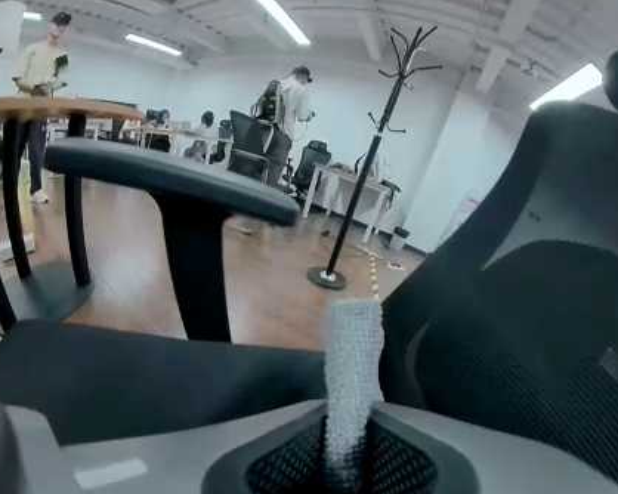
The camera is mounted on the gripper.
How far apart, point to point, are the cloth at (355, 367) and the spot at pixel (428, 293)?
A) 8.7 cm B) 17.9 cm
B) 17.9 cm
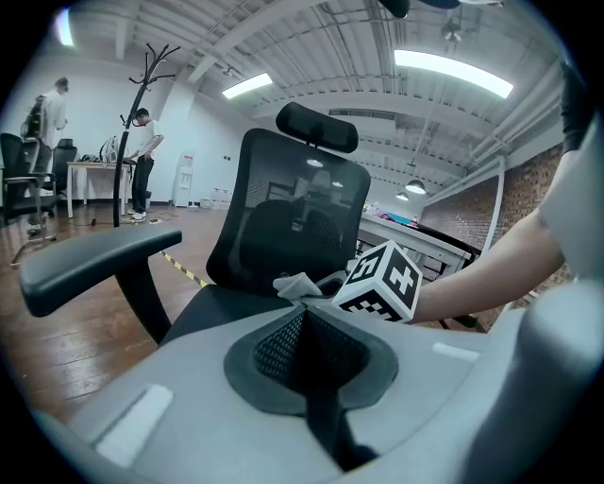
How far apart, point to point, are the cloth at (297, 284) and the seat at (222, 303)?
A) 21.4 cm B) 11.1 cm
A) 21.4 cm
